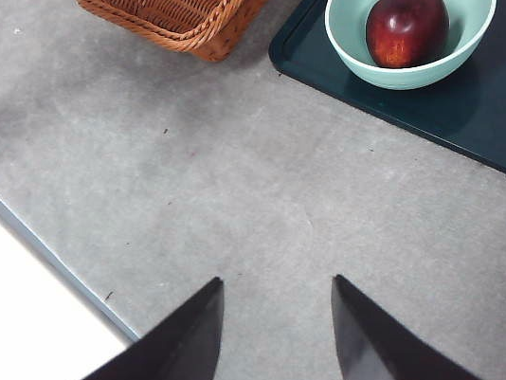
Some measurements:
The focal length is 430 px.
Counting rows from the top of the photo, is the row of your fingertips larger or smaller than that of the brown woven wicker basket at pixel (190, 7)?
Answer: Larger
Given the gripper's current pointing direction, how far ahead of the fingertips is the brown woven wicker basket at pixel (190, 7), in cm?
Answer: Around 39.0 cm
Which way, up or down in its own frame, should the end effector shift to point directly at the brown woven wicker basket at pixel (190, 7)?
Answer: Up
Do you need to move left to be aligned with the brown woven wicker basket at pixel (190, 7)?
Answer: Yes
